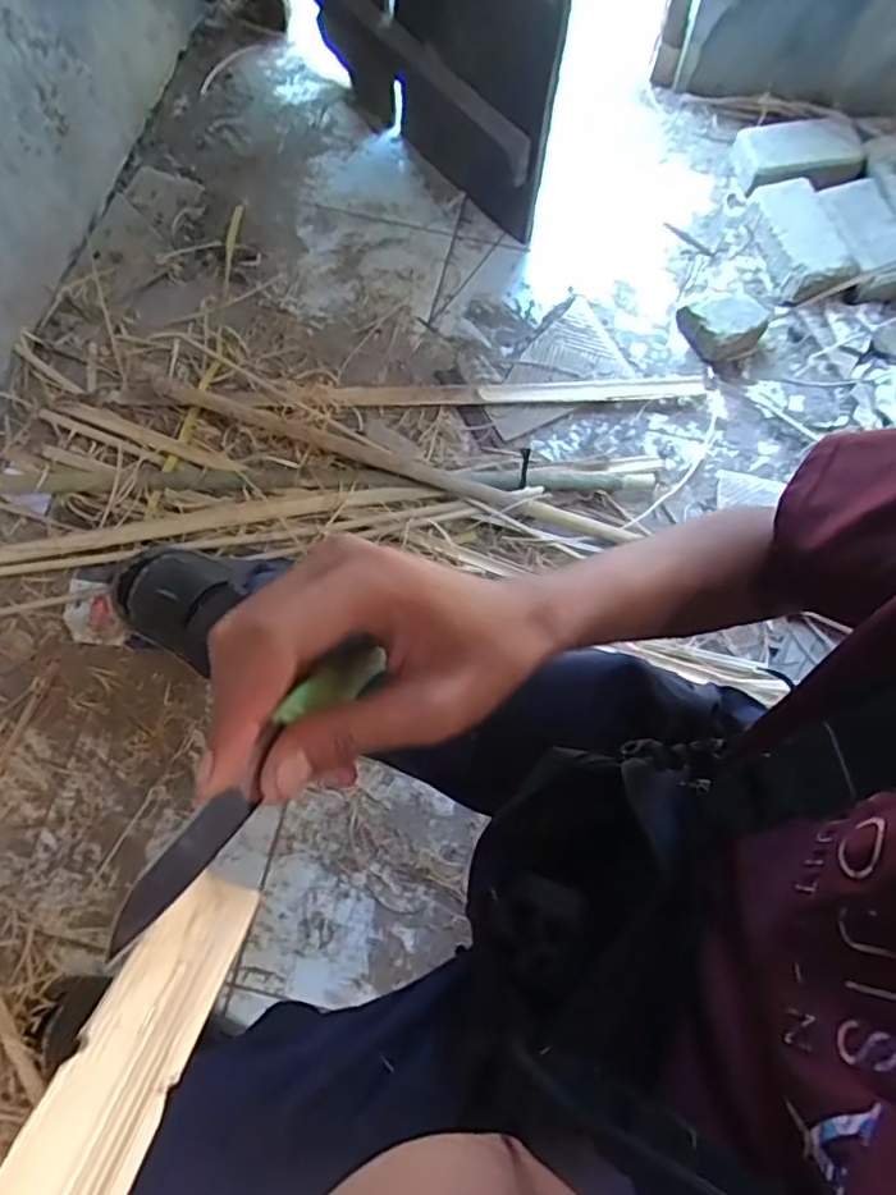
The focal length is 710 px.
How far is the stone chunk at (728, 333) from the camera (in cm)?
117.2
